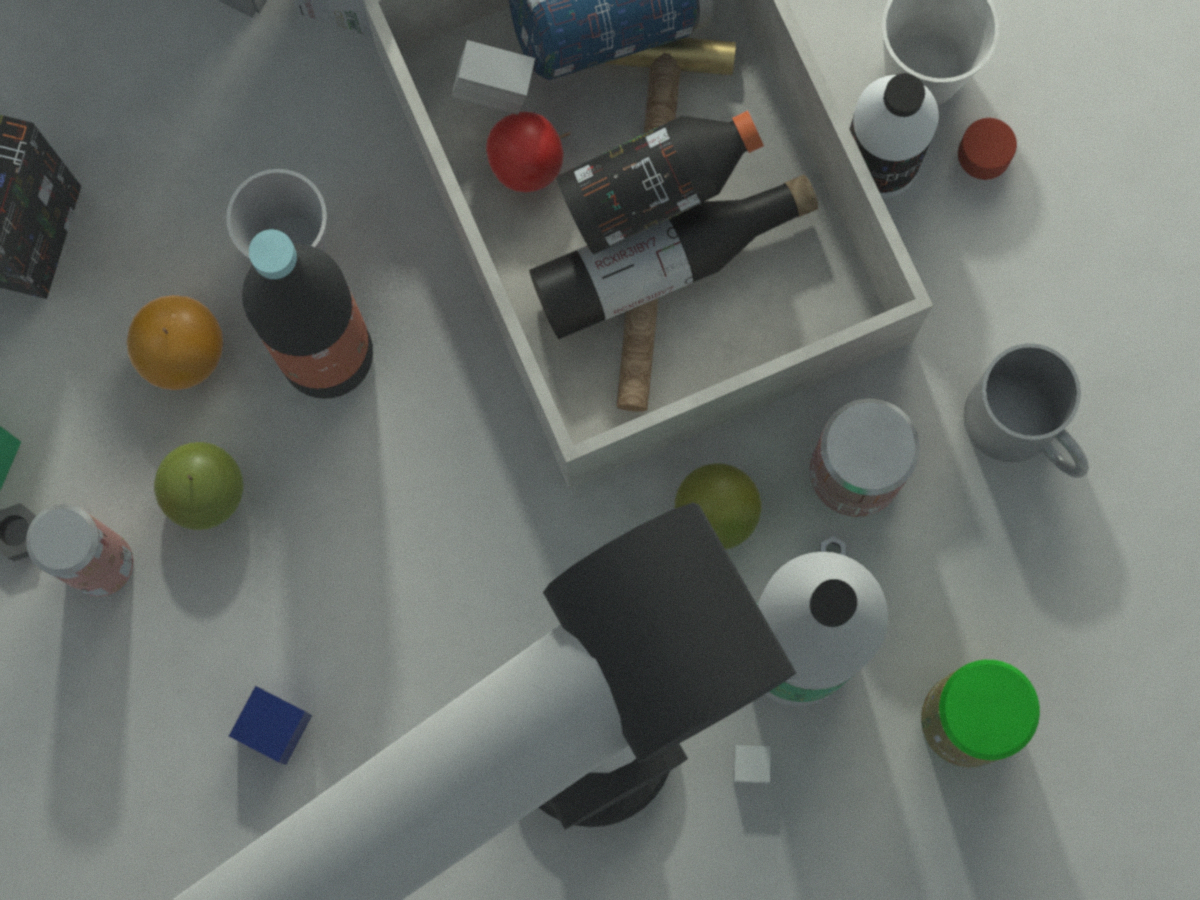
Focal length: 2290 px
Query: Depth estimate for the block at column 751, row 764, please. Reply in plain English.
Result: It's 1.75 m away.
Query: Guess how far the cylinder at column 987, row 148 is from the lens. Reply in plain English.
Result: 1.84 m or so.
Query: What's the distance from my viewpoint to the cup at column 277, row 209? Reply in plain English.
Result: Its depth is about 1.84 m.
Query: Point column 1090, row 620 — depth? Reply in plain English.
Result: 1.80 m, roughly.
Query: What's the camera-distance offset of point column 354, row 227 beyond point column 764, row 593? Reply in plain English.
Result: That's about 0.29 m.
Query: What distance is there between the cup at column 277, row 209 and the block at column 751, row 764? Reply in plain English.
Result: It comes to 0.58 m.
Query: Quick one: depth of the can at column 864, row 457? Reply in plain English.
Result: The depth is 1.71 m.
